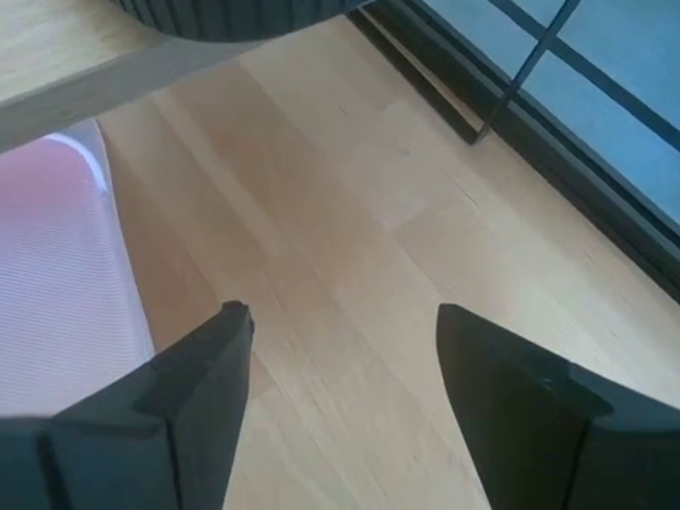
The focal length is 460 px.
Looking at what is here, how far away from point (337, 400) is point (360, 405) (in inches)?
0.42

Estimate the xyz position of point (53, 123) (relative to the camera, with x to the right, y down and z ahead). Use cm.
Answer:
(-5.7, -2.6, 8.6)

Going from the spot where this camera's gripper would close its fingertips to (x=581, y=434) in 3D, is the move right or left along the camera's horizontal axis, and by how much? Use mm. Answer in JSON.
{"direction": "right", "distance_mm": 29}

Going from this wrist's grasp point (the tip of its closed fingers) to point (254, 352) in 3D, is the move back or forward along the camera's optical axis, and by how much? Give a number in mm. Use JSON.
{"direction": "forward", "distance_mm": 105}

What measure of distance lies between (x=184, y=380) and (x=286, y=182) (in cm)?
19.6

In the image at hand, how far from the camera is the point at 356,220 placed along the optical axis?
250 mm

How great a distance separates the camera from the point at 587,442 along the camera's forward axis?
6.0 cm

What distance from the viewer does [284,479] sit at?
19.5 centimetres

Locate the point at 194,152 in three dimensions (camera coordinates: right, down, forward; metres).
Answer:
(-0.082, -0.058, 0.254)

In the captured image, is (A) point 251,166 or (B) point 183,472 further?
(A) point 251,166

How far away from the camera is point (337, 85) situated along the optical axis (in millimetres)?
286

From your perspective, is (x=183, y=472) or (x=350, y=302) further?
(x=350, y=302)

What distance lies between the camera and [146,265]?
0.736ft

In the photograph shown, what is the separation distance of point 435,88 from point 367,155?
0.068 metres

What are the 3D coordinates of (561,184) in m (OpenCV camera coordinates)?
(0.125, -0.040, 0.270)

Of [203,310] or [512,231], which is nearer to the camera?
[203,310]

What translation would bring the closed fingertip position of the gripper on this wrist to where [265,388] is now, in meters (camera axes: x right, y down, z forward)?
(-0.036, 0.043, 0.099)

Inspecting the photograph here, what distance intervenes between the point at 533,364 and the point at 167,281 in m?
0.187

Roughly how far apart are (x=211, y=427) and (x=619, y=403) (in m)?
0.060

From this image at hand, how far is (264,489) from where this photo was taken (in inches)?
7.56

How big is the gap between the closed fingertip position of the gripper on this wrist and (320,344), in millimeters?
114

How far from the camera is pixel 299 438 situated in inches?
7.96

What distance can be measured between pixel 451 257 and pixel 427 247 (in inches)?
0.53

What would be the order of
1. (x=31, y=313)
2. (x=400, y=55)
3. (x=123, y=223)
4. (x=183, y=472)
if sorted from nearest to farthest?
(x=183, y=472) → (x=31, y=313) → (x=123, y=223) → (x=400, y=55)

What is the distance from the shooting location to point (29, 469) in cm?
3.3

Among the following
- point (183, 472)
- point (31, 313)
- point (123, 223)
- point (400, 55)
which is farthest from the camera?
point (400, 55)

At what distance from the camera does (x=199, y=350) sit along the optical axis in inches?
3.04
